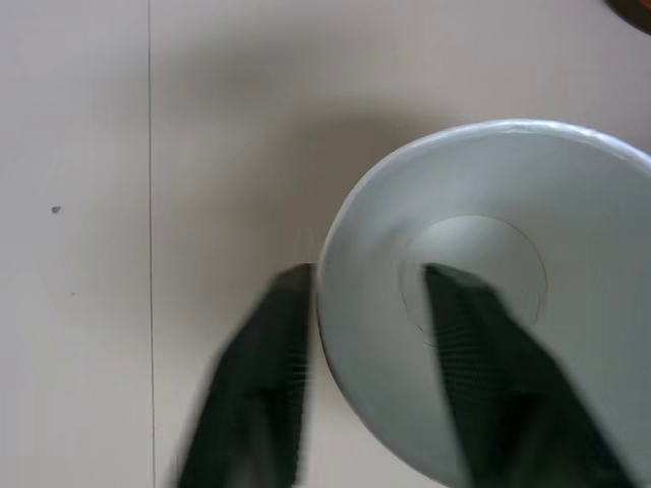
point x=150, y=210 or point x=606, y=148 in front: Point x=606, y=148
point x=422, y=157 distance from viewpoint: 3.3 in
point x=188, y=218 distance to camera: 7.5 in
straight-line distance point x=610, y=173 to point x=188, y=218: 6.5 in
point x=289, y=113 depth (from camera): 6.9 in
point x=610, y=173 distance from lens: 3.1 in
